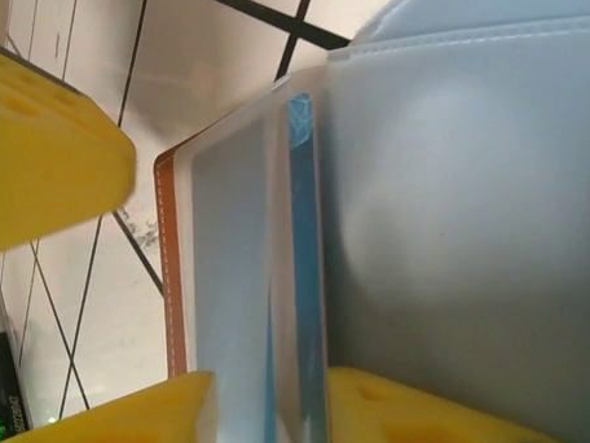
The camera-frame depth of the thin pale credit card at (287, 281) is 10.1 cm.
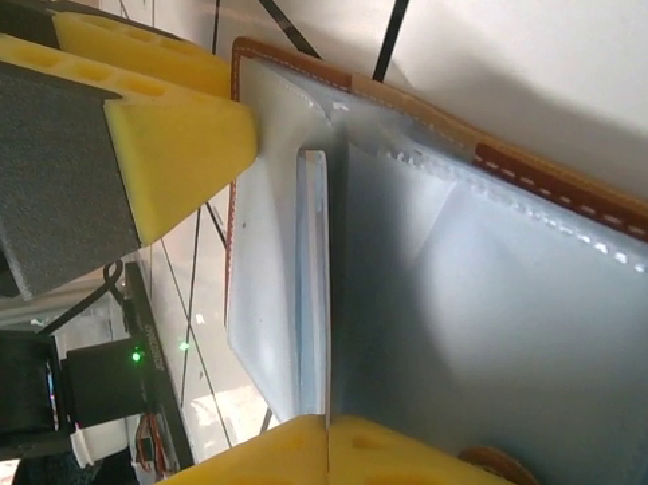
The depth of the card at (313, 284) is 10.7 cm.
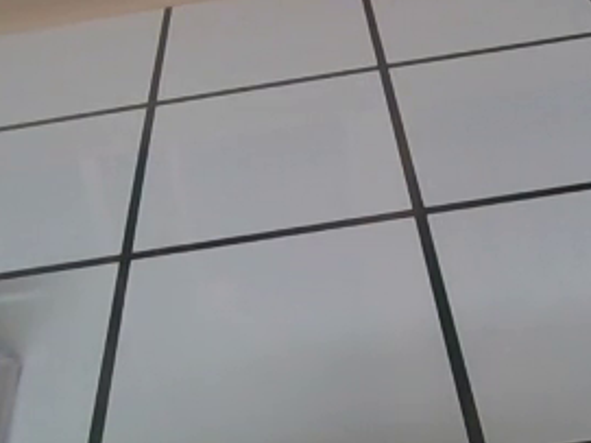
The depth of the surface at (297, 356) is 24.5 cm.
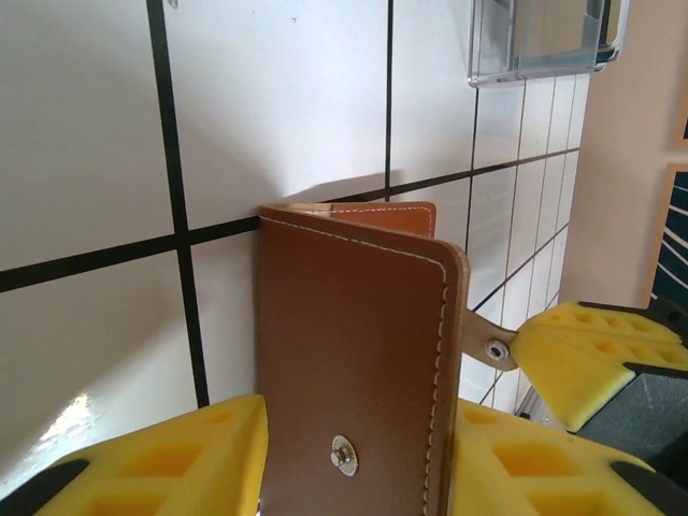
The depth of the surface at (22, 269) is 8.0 cm.
